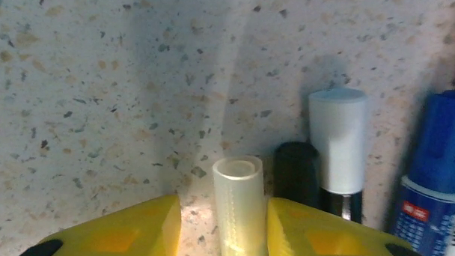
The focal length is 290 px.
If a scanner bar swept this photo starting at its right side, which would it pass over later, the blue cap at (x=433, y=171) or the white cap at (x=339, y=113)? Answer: the white cap
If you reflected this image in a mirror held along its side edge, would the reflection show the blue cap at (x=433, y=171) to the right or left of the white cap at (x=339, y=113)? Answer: left
